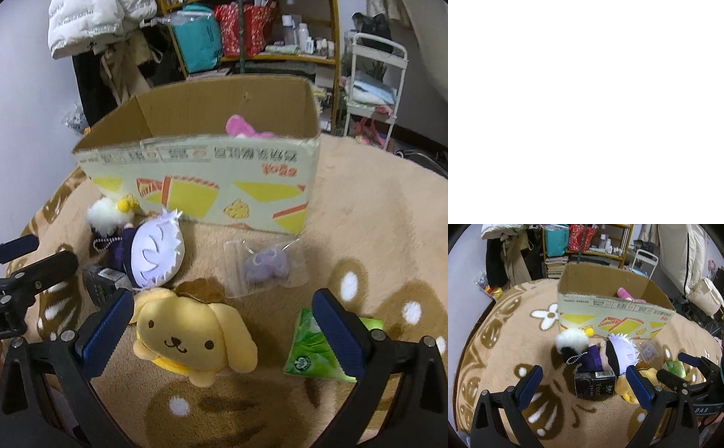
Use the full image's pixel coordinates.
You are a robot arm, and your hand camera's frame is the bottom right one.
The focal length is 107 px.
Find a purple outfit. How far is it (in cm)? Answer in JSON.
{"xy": [595, 358], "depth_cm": 18.2}
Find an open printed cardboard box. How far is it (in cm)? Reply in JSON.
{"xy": [612, 317], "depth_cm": 17.8}
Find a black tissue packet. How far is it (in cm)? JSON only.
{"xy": [595, 386], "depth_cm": 15.3}
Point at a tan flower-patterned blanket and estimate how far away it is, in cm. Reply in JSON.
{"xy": [500, 344], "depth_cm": 20.1}
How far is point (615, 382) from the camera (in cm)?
15.5
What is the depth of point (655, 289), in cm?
22.5
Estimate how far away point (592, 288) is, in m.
0.28
